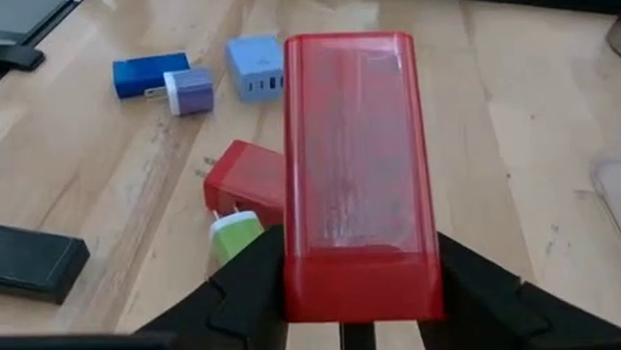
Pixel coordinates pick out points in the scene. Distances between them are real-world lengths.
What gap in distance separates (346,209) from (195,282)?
20.4 cm

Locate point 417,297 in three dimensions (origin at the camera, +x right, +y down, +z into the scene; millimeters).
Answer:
(17, 20, 74)

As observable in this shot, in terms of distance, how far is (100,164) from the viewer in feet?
1.039

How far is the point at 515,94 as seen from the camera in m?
0.410

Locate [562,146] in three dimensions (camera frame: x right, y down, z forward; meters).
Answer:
(0.203, -0.023, 0.362)

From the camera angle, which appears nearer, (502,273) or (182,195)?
(502,273)

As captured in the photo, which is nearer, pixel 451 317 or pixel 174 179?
pixel 451 317

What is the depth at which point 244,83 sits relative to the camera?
1.200ft

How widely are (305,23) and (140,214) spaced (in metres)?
0.286

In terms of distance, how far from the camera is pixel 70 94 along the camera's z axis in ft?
1.210

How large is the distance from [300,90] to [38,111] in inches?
13.60

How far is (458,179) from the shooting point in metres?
0.329

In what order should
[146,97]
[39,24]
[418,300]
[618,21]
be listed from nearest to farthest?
1. [418,300]
2. [146,97]
3. [39,24]
4. [618,21]

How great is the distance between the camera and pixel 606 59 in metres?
0.464

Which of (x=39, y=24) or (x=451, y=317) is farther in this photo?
(x=39, y=24)

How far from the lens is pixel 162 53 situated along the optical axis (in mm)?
419

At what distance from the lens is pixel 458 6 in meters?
0.528

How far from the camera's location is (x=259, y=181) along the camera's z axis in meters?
0.279

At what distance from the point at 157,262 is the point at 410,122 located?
222 mm

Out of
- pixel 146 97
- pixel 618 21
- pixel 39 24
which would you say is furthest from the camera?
pixel 618 21

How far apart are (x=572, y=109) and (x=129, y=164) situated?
37.3 cm

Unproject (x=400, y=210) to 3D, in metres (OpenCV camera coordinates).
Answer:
(0.015, 0.006, 0.076)

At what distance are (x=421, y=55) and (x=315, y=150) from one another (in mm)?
400
